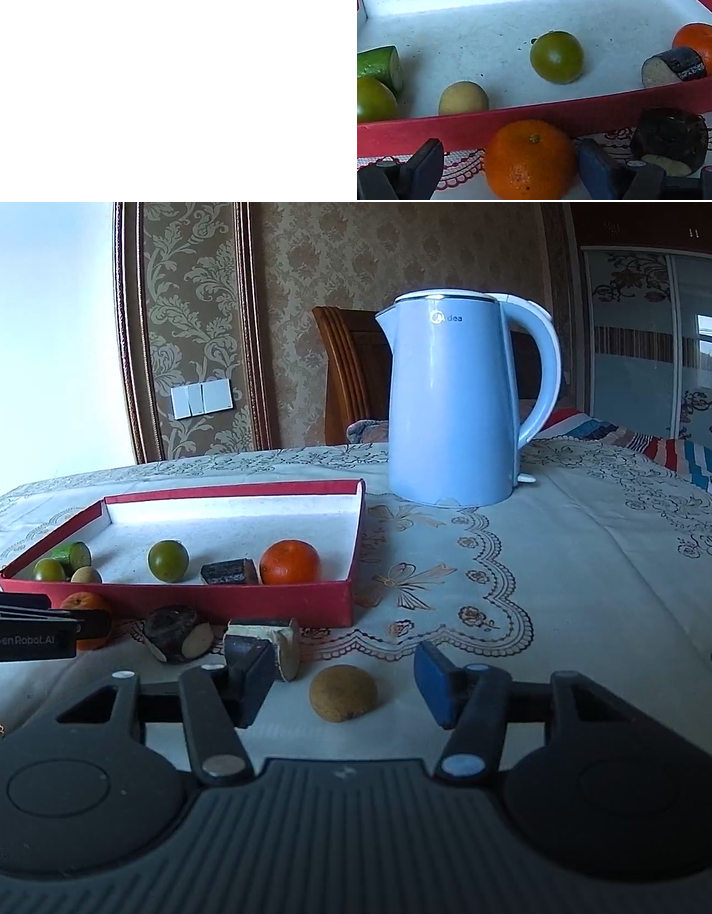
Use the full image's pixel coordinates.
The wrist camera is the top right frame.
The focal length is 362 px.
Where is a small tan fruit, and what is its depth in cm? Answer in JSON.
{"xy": [463, 98], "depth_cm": 19.3}
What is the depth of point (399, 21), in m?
0.322
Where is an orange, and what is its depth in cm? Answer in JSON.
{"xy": [530, 164], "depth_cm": 14.5}
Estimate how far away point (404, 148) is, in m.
0.183
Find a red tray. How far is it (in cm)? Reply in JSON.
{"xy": [399, 136], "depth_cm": 17.5}
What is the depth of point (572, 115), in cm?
17.9
